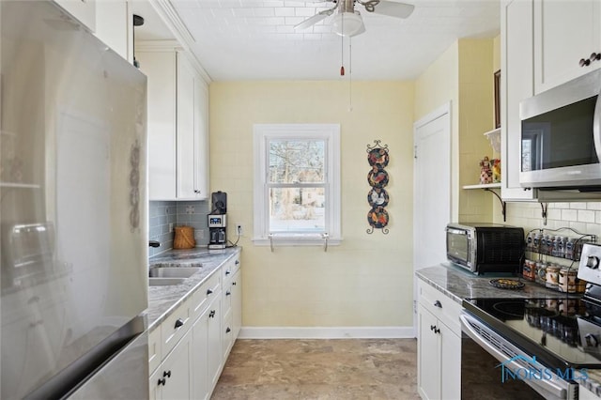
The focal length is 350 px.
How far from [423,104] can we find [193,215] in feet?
8.21

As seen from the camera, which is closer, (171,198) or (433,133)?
(171,198)

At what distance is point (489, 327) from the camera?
1444 millimetres

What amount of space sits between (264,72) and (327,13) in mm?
1600

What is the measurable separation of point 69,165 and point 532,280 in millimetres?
2317

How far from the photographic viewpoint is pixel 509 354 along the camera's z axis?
1.29 metres

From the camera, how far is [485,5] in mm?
2160

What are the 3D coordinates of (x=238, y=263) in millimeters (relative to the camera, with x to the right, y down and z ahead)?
(-611, 620, 3398)

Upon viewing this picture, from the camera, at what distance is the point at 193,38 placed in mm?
2604

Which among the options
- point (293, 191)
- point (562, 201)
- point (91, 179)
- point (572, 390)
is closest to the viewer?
point (91, 179)

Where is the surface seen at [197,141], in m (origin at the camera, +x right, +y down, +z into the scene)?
(-0.92, -0.53, 3.11)

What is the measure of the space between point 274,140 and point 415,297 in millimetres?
2153

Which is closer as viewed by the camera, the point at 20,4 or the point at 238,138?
the point at 20,4

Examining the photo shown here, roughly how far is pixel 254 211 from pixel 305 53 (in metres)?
1.59

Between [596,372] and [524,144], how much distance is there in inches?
42.9

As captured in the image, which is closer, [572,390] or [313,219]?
[572,390]

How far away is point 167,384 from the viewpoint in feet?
5.07

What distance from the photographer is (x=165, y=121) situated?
2.63 m

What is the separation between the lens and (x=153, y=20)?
222 centimetres

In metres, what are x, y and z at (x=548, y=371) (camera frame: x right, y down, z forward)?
(0.78, 0.54, 1.10)

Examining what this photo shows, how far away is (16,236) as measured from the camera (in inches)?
22.0

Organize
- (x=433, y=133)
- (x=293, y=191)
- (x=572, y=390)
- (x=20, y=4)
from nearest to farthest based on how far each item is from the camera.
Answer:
(x=20, y=4) → (x=572, y=390) → (x=433, y=133) → (x=293, y=191)

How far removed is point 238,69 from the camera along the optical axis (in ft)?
10.7
